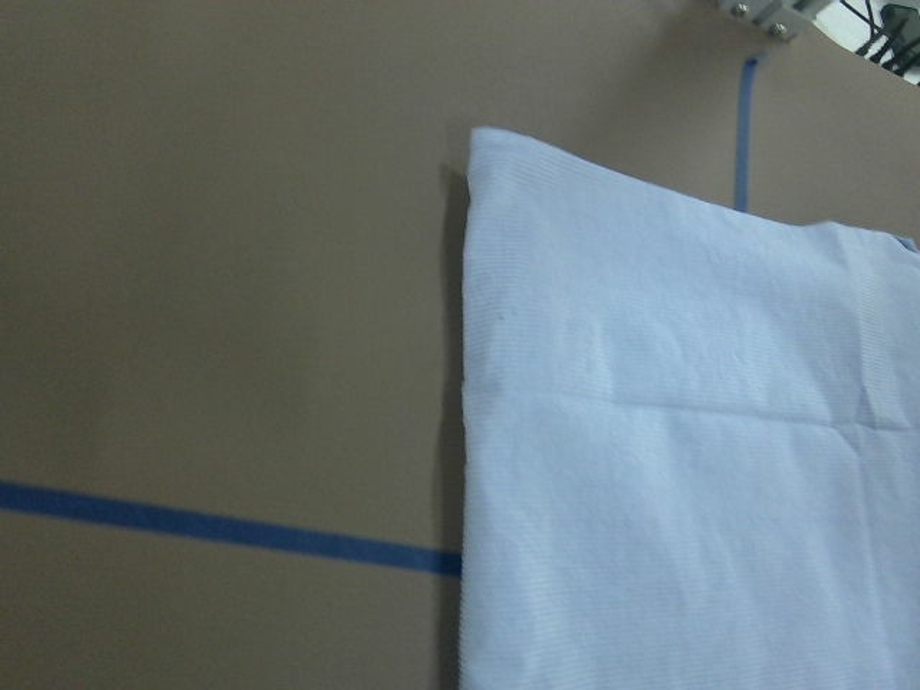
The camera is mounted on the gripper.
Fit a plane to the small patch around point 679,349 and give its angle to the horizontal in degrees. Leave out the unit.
1
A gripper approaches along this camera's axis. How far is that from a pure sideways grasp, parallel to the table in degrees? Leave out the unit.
64
